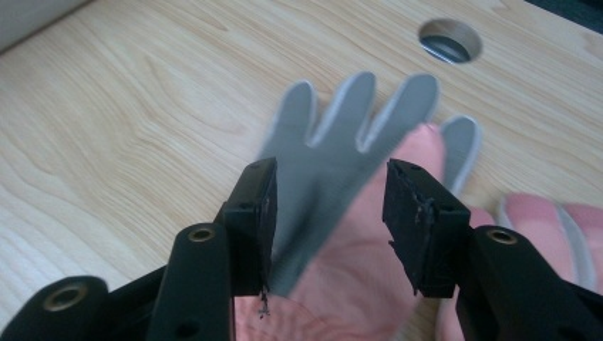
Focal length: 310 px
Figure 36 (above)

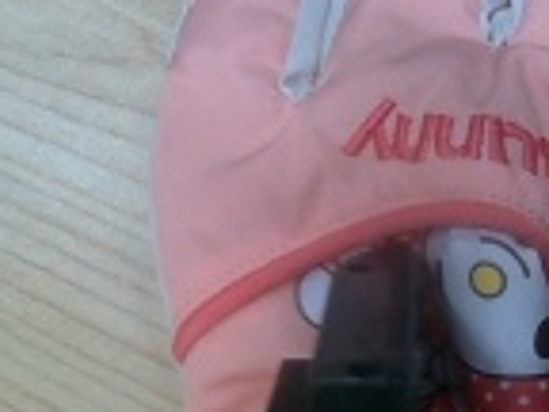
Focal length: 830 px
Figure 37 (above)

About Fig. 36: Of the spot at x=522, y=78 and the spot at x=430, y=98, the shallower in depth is the spot at x=430, y=98.
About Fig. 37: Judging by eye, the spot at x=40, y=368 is 132 mm from the camera.
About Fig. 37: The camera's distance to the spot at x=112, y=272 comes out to 137 mm.
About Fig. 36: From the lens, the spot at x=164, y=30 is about 237 mm away.
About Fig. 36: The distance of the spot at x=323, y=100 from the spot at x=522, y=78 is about 150 mm.
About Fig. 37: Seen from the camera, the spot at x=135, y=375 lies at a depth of 129 mm.
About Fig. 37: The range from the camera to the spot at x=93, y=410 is 128 mm.
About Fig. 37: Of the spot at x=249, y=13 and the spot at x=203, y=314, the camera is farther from the spot at x=249, y=13.
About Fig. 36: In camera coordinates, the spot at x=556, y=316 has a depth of 48 mm.
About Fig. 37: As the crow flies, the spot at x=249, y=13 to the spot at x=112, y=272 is 46 mm.
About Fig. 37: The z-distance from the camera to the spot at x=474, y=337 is 94 mm.
